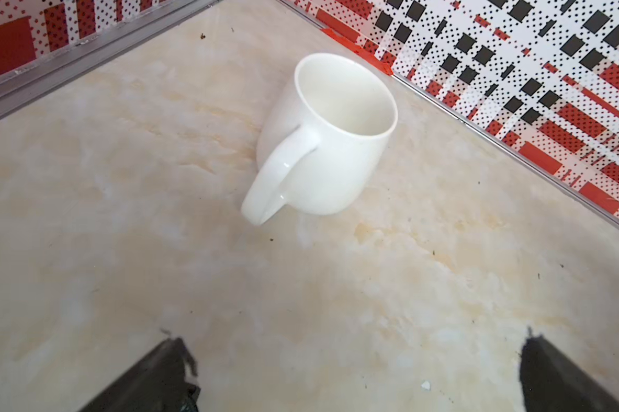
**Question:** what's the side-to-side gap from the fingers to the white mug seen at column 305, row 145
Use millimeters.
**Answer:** left 28 millimeters

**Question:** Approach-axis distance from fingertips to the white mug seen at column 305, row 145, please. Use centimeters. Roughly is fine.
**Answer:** 14 centimeters

